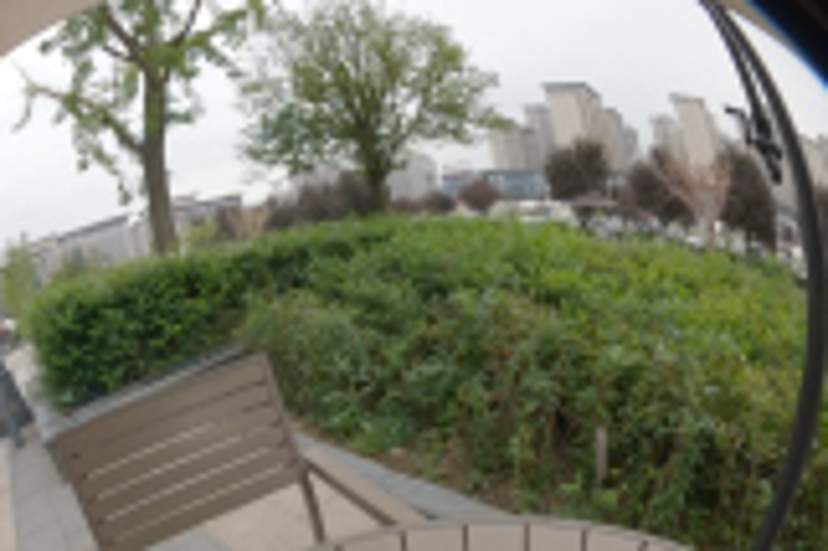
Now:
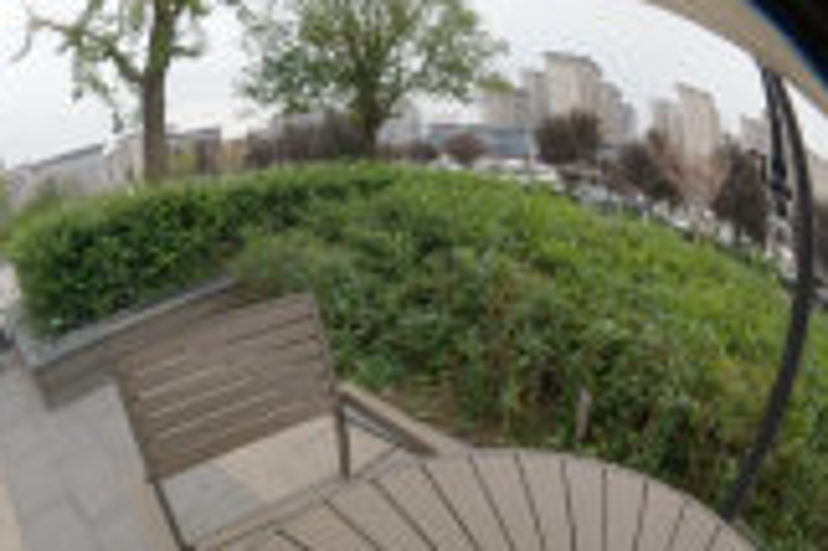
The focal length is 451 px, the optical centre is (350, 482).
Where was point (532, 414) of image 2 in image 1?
[546, 461]
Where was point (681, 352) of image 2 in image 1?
[698, 369]
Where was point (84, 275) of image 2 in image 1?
[93, 348]
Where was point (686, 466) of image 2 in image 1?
[717, 497]
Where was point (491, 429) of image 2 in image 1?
[506, 482]
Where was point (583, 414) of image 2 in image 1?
[601, 455]
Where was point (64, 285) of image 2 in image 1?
[73, 359]
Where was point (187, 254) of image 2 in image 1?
[193, 324]
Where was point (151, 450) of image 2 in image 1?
[103, 531]
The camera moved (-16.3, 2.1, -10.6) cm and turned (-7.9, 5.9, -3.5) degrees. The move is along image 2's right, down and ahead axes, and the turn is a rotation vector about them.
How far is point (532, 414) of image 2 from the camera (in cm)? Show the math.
Match in image 1: (546, 461)
Lens distortion: too large to triangulate
Estimated depth: about 178.0 cm
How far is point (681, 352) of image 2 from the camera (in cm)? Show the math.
Match in image 1: (698, 369)
Lens distortion: too large to triangulate
Estimated depth: about 122.1 cm
